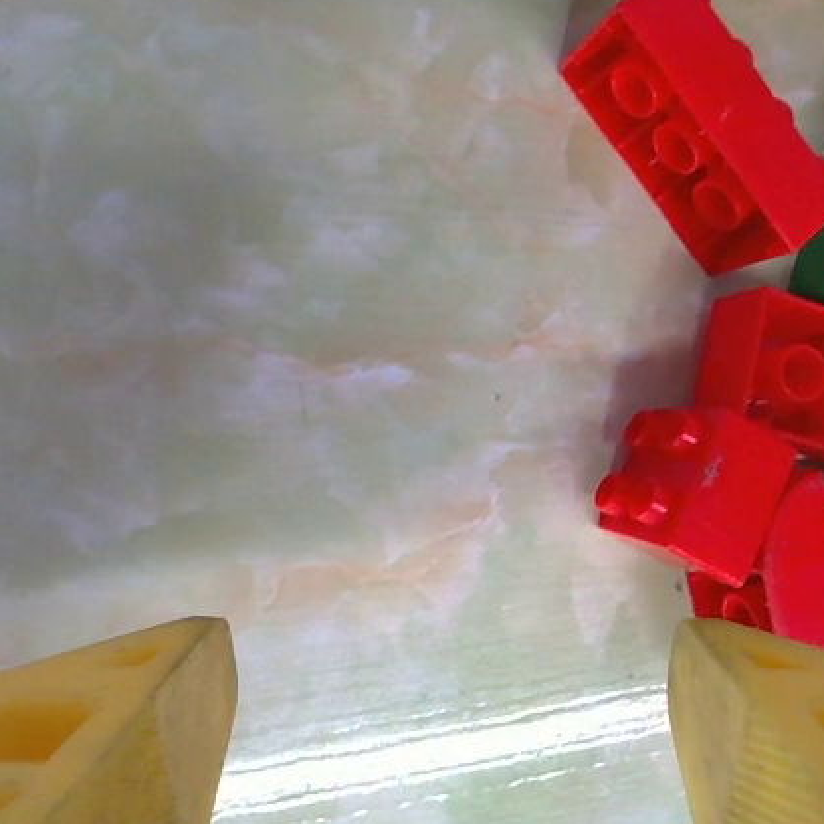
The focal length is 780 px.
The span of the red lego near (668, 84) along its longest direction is 6.2 centimetres.
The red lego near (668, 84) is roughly 3.5 centimetres across.
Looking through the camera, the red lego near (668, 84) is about 16.8 centimetres away.
